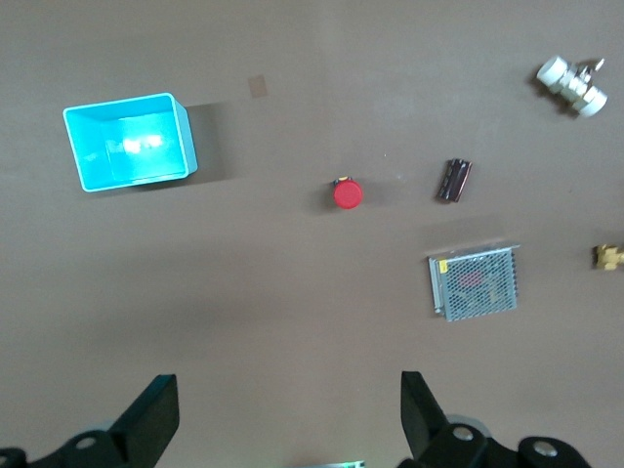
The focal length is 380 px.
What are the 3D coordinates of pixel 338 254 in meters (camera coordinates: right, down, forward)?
(0.041, 0.032, 0.592)

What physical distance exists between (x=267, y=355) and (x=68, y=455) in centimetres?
54.2

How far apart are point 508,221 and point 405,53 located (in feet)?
0.98

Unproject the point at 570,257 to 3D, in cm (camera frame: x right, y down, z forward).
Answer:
(41.5, 3.8, 59.7)

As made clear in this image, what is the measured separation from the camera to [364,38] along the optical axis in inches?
21.10

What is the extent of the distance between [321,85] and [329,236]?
0.730 ft

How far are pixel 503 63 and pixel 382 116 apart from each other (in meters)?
0.19

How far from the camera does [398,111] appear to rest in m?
0.56

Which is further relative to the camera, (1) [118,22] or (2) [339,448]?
(2) [339,448]

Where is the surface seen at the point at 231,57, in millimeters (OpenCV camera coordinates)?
(-114, -251, 539)

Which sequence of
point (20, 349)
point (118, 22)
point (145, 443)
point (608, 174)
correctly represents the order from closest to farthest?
1. point (145, 443)
2. point (118, 22)
3. point (608, 174)
4. point (20, 349)

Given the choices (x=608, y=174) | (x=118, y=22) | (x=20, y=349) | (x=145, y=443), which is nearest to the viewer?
(x=145, y=443)

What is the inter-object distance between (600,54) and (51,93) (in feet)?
2.60

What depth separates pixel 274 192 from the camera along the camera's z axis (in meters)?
0.57

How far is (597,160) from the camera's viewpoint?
0.57 m

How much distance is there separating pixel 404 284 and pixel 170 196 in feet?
1.27

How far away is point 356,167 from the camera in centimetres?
56.9

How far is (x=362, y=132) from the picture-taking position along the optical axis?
22.03 inches

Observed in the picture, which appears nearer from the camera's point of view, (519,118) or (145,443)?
(145,443)

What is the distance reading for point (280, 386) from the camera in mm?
632

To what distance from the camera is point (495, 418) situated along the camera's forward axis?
0.65 metres

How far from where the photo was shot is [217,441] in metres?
0.65

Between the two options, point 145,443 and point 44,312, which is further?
point 44,312
